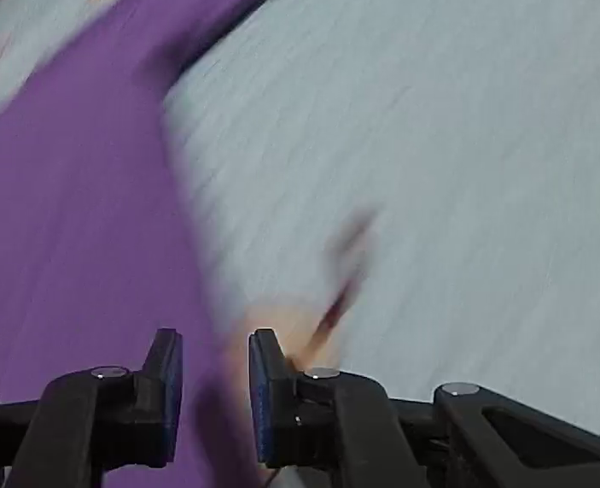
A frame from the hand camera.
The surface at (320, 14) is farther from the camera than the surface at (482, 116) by 11.4 cm.
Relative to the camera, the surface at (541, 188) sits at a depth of 16.3 cm.
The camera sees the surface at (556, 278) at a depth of 14.4 cm.
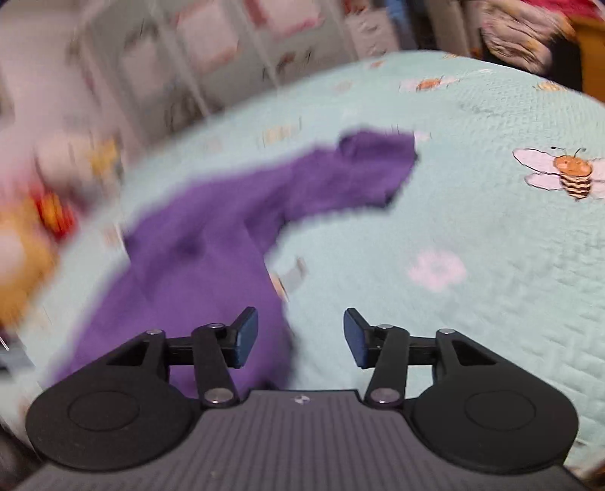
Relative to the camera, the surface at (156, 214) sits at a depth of 59.3 cm.
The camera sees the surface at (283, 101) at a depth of 113.6 cm.
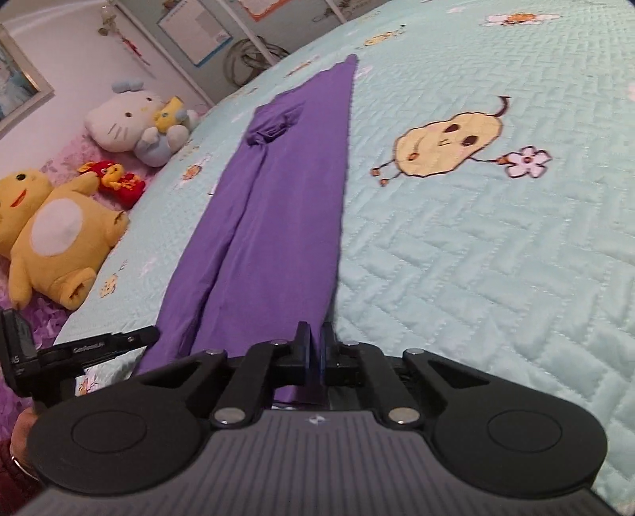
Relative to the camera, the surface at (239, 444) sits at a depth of 5.0 cm.
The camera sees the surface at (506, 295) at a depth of 11.8 cm.
